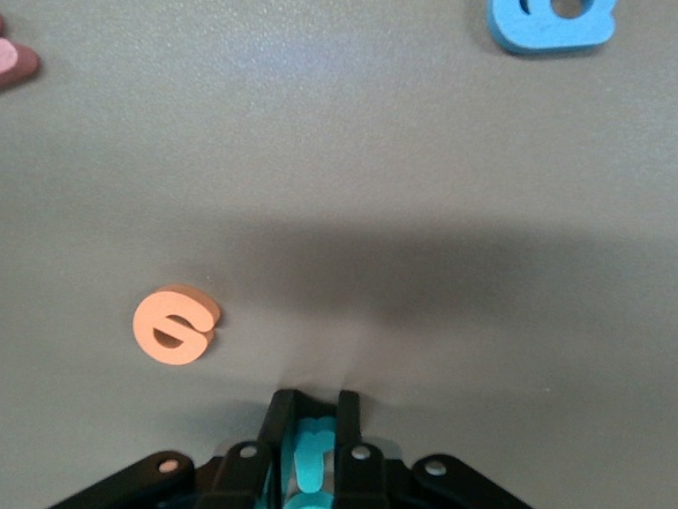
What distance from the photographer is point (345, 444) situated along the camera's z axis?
0.123 m

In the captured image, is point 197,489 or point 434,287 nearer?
point 197,489

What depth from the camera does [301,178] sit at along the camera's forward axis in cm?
14.0

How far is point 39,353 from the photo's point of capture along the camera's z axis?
0.159 meters

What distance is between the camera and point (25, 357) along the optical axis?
0.159 meters

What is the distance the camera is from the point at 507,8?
0.119 meters

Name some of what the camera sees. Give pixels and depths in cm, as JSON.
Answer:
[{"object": "bigger blue letter", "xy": [551, 13], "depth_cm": 11.8}, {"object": "teal letter", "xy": [314, 453], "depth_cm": 15.1}]

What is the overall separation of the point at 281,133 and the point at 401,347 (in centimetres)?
8.0

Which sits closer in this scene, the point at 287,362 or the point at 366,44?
the point at 366,44

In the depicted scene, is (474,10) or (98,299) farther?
(98,299)

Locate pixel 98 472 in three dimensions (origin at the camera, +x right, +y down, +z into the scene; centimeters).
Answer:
(-9.1, 8.3, 16.9)

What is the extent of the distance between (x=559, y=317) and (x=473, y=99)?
0.076 meters

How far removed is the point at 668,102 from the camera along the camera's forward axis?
0.424ft

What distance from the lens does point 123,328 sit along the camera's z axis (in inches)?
6.09

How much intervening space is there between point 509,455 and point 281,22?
163 millimetres

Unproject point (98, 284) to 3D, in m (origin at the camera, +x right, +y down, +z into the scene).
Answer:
(-0.081, 0.010, 0.151)

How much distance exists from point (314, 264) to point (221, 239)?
31mm

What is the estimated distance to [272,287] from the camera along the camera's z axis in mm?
148
